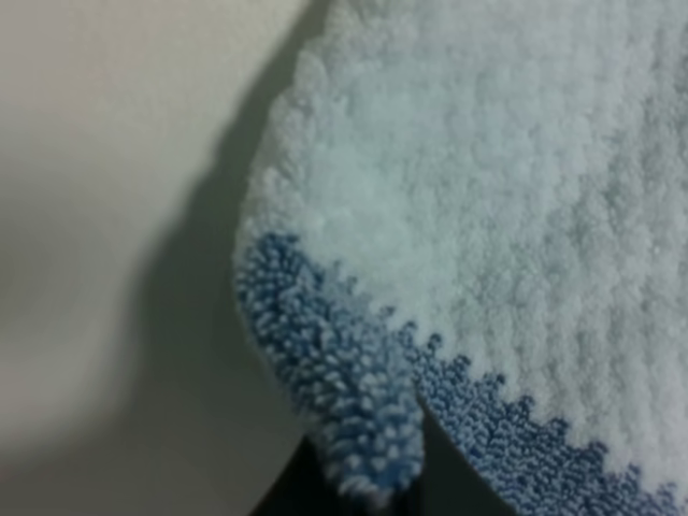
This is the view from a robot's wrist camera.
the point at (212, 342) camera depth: 122 millimetres
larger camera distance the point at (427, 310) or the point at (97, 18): the point at (427, 310)
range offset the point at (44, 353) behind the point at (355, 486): 39 millimetres
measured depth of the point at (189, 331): 120 millimetres
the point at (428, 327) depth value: 119 millimetres
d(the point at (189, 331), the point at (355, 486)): 57 millimetres
